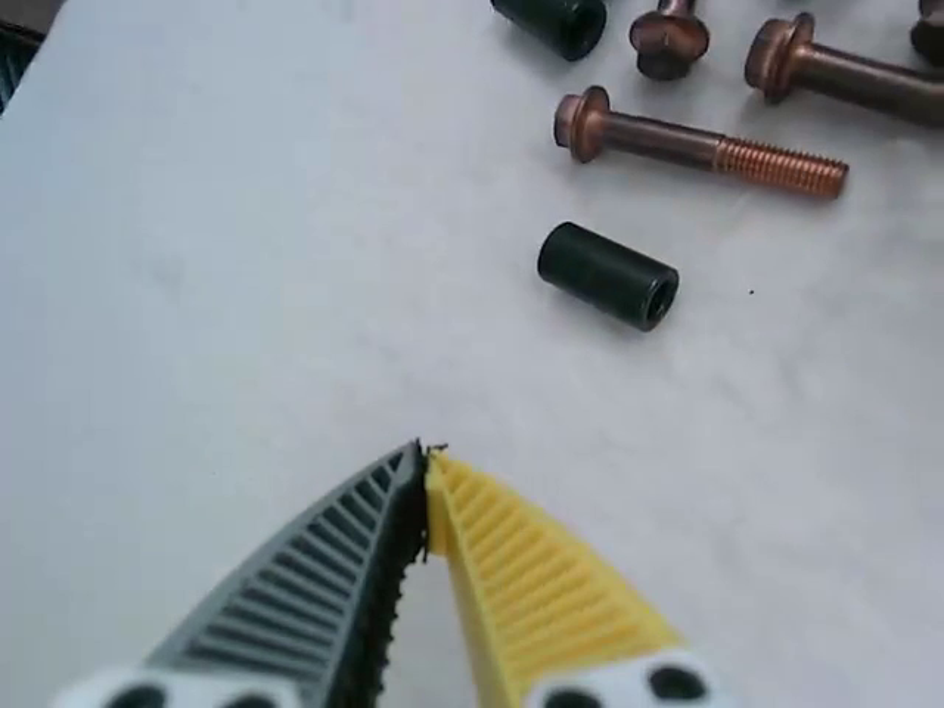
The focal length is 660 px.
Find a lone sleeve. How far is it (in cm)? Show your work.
Pixel: (608, 276)
Edges: (543, 242), (670, 305)
Size in the image = √((670 - 543)² + (305 - 242)²) = 142 px
Actual size ≈ 4.0 cm
Distance = focal length × actual size / size in the image = 660 × 4.0 / 142 = 18.6 cm
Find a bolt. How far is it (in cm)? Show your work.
Pixel: (695, 143)
Edges: (555, 113), (831, 198)
Size in the image = √((831 - 555)² + (198 - 113)²) = 289 px
Actual size ≈ 8.0 cm
Distance = focal length × actual size / size in the image = 660 × 8.0 / 289 = 18.3 cm
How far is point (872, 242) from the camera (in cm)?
16.0
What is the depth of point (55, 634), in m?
0.358
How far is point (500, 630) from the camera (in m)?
0.089
